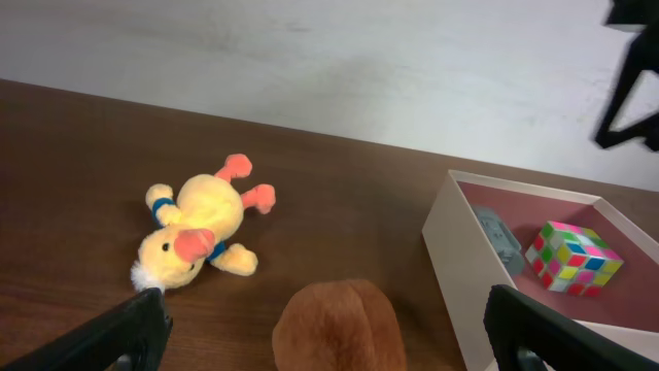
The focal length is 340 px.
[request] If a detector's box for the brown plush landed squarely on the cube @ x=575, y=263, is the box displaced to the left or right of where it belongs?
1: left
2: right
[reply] 2
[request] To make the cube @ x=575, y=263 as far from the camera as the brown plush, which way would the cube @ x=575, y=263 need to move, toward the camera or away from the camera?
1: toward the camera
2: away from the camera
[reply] 1
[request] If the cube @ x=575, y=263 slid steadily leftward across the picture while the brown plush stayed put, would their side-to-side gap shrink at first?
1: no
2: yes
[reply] 2
